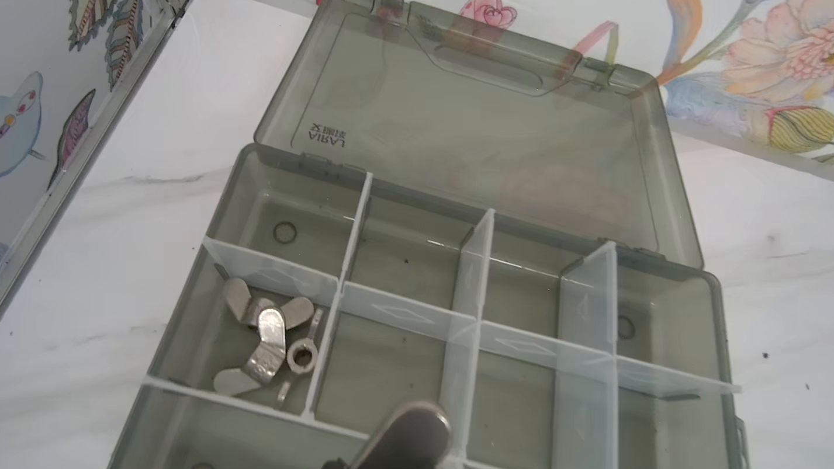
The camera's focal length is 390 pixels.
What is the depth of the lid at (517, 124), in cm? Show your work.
Real span ≈ 30.4 cm
Opposite edges: (293, 59), (679, 172)
Span in pixels = √((679 - 293)² + (172 - 59)²) = 402 px
Distance from the camera = focal length × real span / span in pixels = 390 × 30.4 / 402 = 29.5 cm
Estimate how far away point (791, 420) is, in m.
0.27
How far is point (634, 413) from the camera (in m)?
0.25
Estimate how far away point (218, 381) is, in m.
0.22
